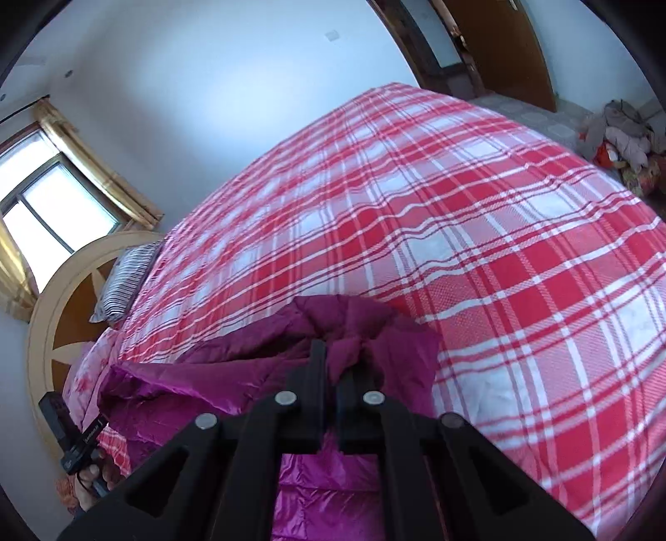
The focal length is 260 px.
1. Where along the depth axis is the point at (465, 189), counting from the camera? Give it in cm.
27.2
2. Guess how far the point at (106, 294) is from the lens. Give it in cm.
101.9
3. From this vantage point, how far off is the point at (473, 232)? Give it in cm.
23.2
4. What's the depth to the point at (486, 221)? Give it in cm.
22.9
